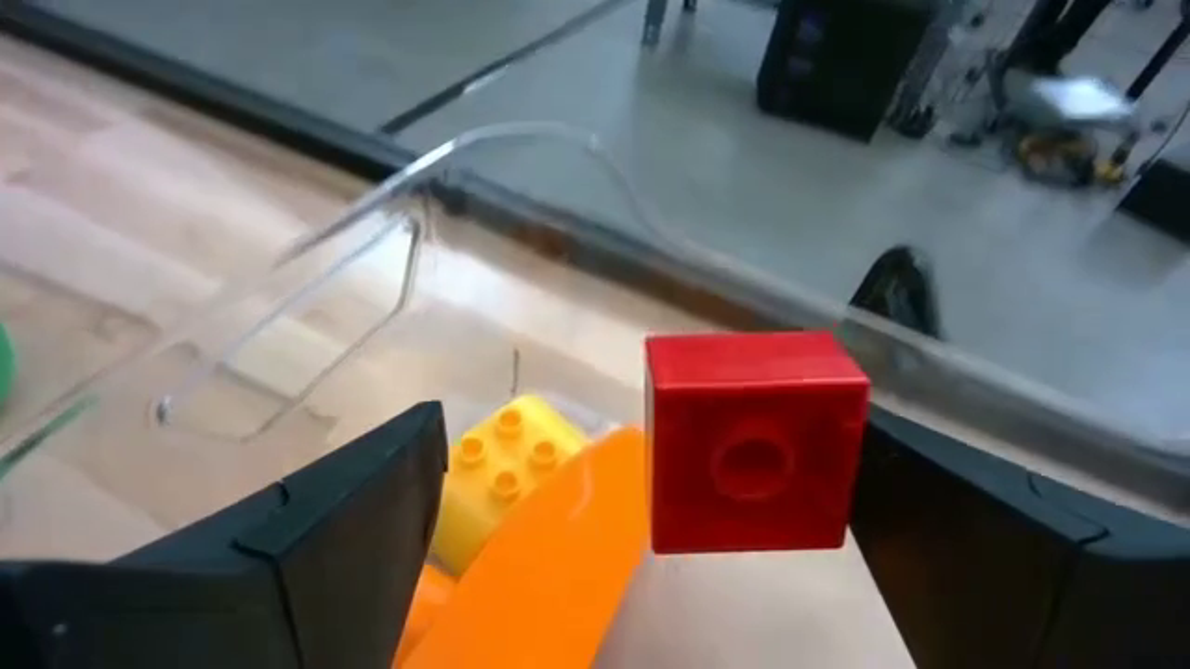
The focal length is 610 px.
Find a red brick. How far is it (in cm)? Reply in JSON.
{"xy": [755, 443], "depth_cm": 8.6}
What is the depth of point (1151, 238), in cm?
206.5
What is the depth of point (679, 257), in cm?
28.9
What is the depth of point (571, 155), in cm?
198.3
